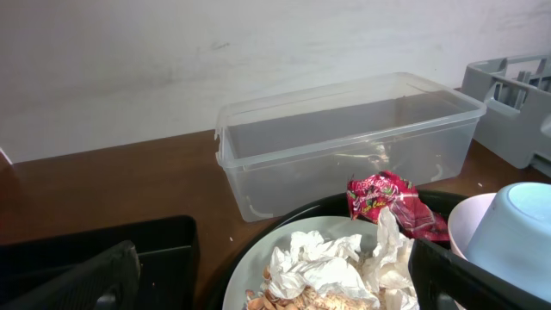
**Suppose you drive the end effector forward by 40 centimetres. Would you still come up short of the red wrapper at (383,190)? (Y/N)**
N

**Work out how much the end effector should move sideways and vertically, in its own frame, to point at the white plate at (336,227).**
To line the gripper up with the white plate at (336,227) in its own frame, it should move 6.6 centimetres to the right and 13.2 centimetres down.

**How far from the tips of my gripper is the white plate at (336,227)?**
The Euclidean distance from the gripper fingertips to the white plate at (336,227) is 22.4 centimetres.

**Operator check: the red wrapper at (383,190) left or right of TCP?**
Aligning the TCP with the red wrapper at (383,190) requires a shift to the right.

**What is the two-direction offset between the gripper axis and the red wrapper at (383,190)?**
To line the gripper up with the red wrapper at (383,190) in its own frame, it should move 11.2 centimetres to the right and 8.8 centimetres down.

